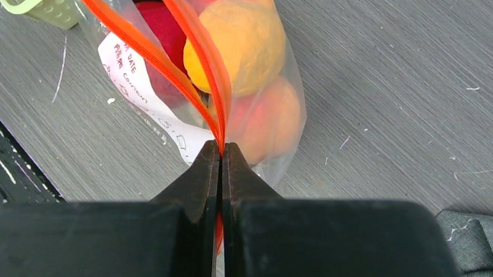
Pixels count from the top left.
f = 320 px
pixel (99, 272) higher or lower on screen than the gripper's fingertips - Lower.
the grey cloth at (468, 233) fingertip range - 11.7 inches.
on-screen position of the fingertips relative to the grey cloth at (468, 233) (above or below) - Above.
